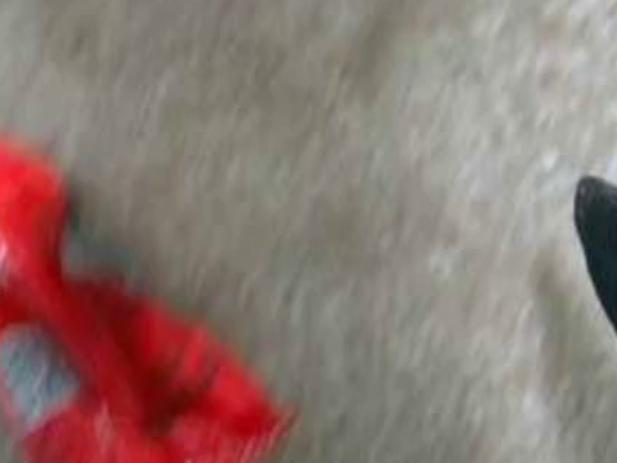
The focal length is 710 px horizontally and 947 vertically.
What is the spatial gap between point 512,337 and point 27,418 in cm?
9.4

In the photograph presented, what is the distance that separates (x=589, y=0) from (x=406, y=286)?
0.205ft

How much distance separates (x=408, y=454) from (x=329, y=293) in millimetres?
27

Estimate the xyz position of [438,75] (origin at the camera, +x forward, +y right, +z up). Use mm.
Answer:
(153, 27, 25)

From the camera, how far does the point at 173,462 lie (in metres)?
0.129

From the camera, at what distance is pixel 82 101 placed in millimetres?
144

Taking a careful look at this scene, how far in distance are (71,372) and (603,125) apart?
0.373 ft

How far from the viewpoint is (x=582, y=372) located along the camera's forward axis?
0.146 meters

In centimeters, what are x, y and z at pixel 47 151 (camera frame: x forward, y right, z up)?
(14.1, -5.4, 1.2)

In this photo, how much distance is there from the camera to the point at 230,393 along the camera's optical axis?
135 mm

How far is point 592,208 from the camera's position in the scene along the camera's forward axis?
0.394ft

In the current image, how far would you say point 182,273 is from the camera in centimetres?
14.1

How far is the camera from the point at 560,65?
0.157 metres

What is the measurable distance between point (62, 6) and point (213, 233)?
49 millimetres

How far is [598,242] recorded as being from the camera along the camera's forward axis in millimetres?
118

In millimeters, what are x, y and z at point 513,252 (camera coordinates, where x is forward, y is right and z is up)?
(149, 40, -3)

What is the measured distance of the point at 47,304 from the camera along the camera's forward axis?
5.13 inches

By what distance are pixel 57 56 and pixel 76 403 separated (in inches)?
2.17
